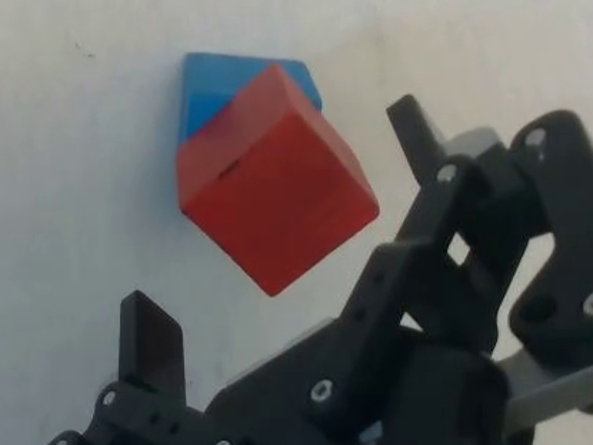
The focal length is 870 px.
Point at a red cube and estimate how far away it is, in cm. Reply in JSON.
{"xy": [273, 183], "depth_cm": 28.2}
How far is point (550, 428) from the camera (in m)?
0.473
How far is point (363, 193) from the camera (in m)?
0.282
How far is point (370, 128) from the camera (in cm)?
37.8
